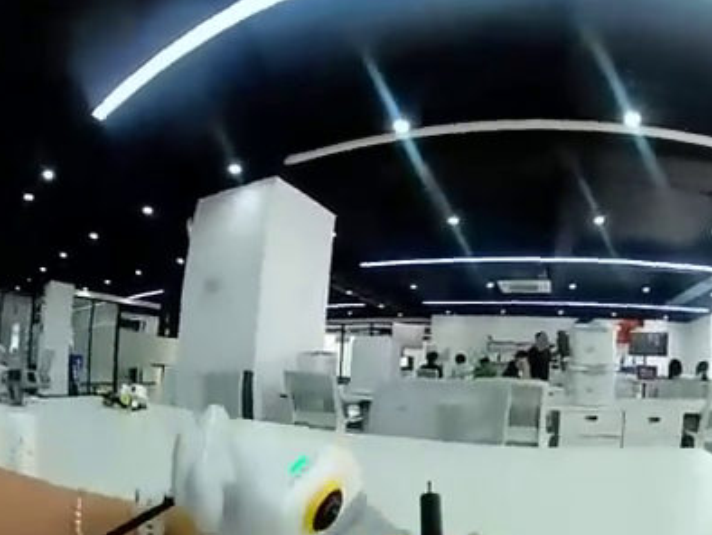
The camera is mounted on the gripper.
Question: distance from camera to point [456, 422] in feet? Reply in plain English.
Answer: The estimated depth of point [456, 422] from the camera is 3.3 feet.

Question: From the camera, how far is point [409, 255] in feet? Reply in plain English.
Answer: Point [409, 255] is at a depth of 17.3 feet.

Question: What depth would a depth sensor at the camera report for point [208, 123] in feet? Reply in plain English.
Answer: Point [208, 123] appears at a camera distance of 10.3 feet.

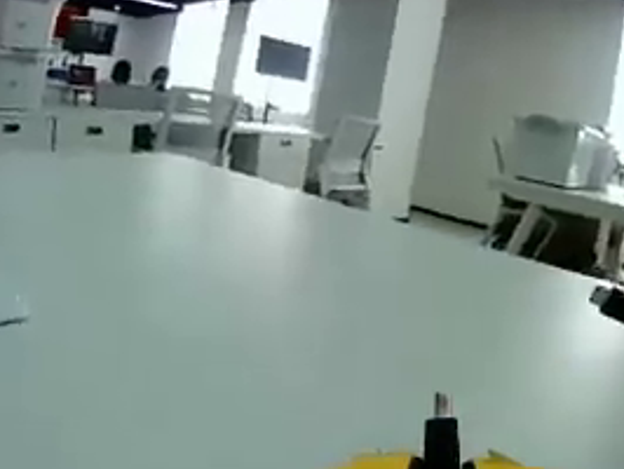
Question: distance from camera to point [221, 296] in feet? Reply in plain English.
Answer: The estimated depth of point [221, 296] from the camera is 1.0 feet.

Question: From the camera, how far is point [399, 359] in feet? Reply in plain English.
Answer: Point [399, 359] is at a depth of 0.8 feet.

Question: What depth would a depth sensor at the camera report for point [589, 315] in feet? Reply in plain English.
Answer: Point [589, 315] appears at a camera distance of 1.1 feet.

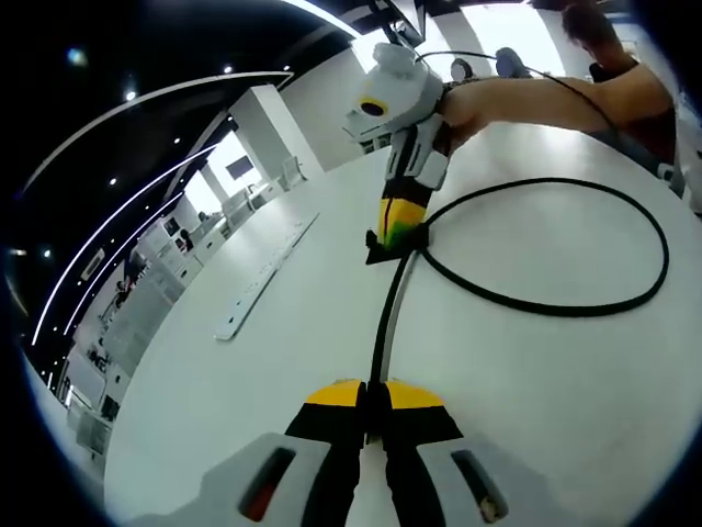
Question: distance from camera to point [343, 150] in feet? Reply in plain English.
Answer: The estimated depth of point [343, 150] from the camera is 15.8 feet.

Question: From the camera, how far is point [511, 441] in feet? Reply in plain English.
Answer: Point [511, 441] is at a depth of 0.2 feet.

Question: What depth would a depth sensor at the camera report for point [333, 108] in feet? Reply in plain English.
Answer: Point [333, 108] appears at a camera distance of 13.5 feet.

